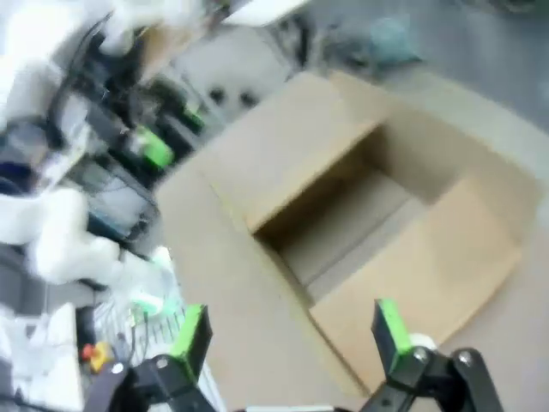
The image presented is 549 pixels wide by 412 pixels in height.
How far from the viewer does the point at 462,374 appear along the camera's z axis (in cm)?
7.3

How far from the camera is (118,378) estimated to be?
8.2cm

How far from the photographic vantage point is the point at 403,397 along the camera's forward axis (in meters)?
0.08

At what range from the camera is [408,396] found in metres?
0.08

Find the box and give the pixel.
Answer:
(292, 154)

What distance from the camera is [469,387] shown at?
0.223ft

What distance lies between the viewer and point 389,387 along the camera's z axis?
77mm

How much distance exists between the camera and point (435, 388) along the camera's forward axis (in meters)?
0.08
